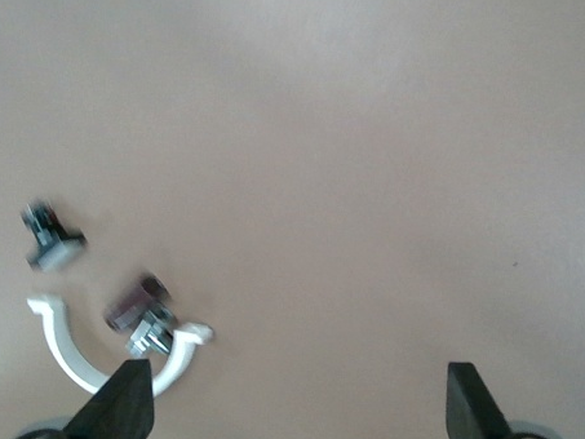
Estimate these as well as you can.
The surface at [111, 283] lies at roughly 54.9 centimetres from the camera.
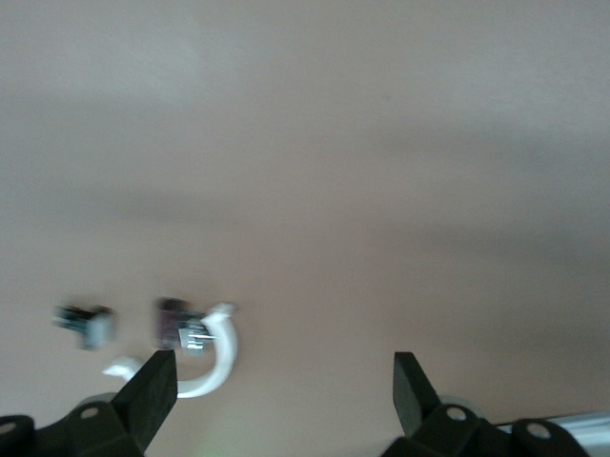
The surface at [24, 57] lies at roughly 38.3 centimetres from the camera.
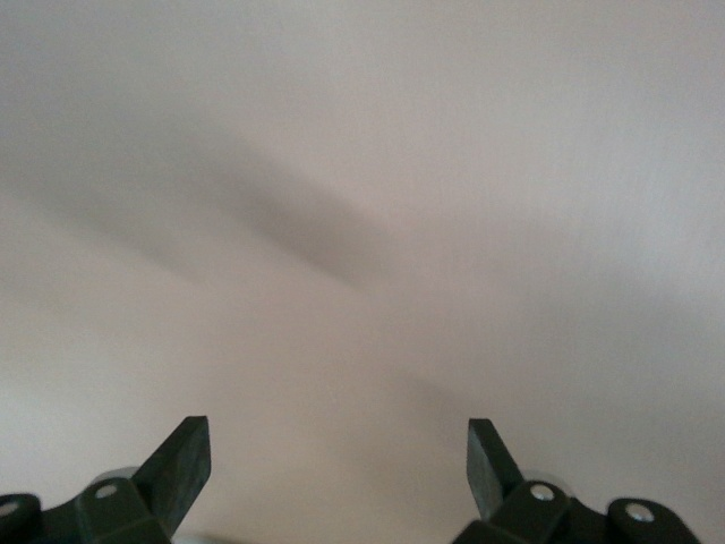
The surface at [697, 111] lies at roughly 21.7 centimetres from the camera.
